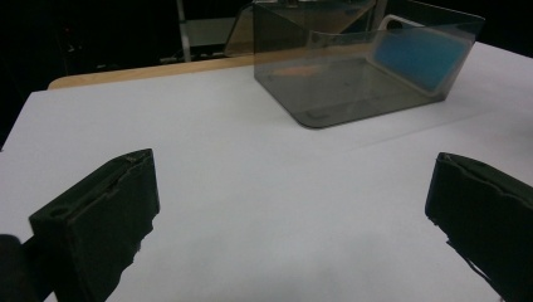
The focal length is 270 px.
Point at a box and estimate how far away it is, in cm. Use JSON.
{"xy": [360, 59], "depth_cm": 26.1}
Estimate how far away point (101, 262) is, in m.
0.064
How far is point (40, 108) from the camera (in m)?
0.312
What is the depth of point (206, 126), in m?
0.295
